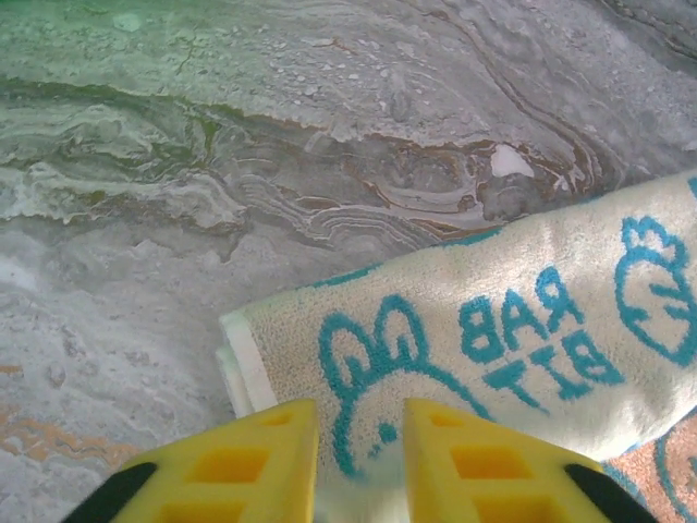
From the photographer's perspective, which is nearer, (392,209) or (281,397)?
(281,397)

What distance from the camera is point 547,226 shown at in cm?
16.8

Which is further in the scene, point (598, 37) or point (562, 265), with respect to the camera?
point (598, 37)

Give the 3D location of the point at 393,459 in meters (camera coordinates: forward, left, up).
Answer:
(0.134, -0.013, -0.062)

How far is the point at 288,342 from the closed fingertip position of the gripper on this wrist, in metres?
0.05

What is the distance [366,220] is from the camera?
0.567ft

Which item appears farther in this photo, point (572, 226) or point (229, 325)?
point (572, 226)

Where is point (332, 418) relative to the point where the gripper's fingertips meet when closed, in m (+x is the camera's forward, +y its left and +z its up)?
(0.041, 0.008, -0.014)

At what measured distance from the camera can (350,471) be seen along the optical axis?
0.424ft

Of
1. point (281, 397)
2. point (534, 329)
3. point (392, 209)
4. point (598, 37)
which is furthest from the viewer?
point (598, 37)

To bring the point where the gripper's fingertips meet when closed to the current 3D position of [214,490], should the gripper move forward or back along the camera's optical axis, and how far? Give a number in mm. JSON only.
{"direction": "back", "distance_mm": 34}

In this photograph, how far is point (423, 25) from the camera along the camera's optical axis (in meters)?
0.22

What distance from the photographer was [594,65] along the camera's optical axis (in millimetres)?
235

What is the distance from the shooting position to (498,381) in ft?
0.47

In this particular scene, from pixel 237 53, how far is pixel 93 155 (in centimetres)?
7.6

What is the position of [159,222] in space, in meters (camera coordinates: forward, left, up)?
(0.155, 0.071, 0.014)

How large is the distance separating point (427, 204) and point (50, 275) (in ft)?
0.46

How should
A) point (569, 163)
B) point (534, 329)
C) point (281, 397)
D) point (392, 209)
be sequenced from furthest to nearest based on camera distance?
point (569, 163), point (392, 209), point (534, 329), point (281, 397)

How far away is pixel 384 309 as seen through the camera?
140 mm

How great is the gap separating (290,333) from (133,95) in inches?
4.62

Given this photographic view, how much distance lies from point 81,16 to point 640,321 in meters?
0.26

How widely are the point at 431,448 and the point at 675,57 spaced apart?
0.983 feet

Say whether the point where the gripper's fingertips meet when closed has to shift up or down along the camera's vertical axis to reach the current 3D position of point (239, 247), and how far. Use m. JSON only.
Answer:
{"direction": "up", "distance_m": 0.040}

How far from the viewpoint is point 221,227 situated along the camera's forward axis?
0.522 ft

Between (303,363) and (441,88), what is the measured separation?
0.482 ft

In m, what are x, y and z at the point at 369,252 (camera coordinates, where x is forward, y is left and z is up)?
(0.168, -0.006, 0.004)

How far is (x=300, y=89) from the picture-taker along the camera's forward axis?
0.616 ft
